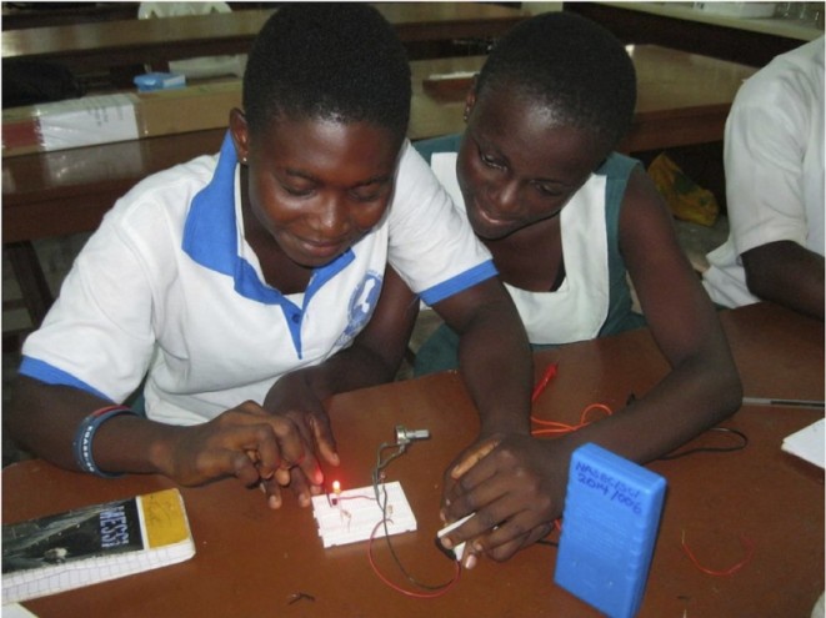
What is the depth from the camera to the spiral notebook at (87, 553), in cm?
84.3
